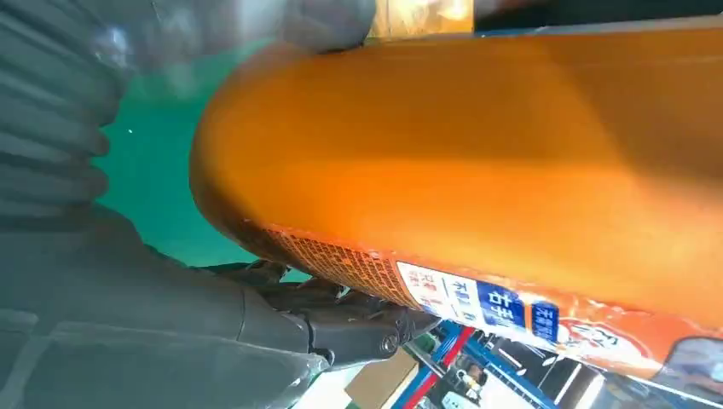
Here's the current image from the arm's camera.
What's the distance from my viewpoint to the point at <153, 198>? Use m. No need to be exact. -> 0.26m
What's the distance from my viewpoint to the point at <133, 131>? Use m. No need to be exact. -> 0.23m
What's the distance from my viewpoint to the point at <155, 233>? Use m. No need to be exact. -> 0.28m
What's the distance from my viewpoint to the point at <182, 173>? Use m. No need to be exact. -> 0.27m
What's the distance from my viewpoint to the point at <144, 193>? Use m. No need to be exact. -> 0.26m
